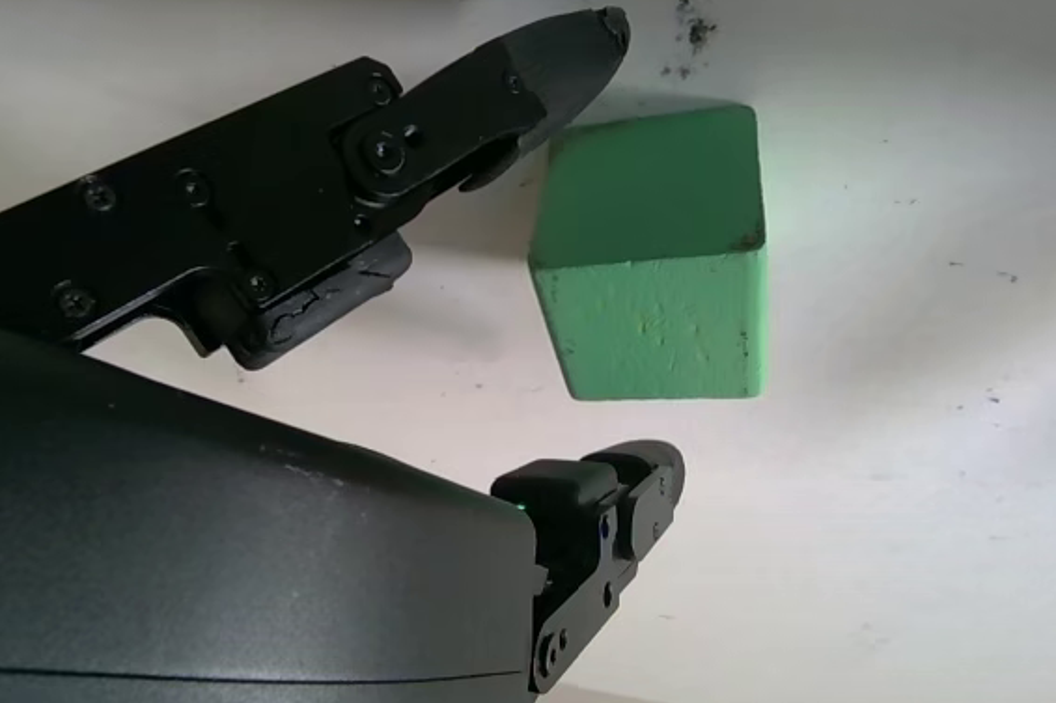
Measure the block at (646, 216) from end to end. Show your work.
Actual size ≈ 6.7 cm
Endpoints: (644, 113), (650, 399)
Apparent size = √((650 - 644)² + (399 - 113)²) = 286 px
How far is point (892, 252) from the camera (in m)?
0.189
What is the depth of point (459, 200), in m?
0.204
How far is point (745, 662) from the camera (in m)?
0.442
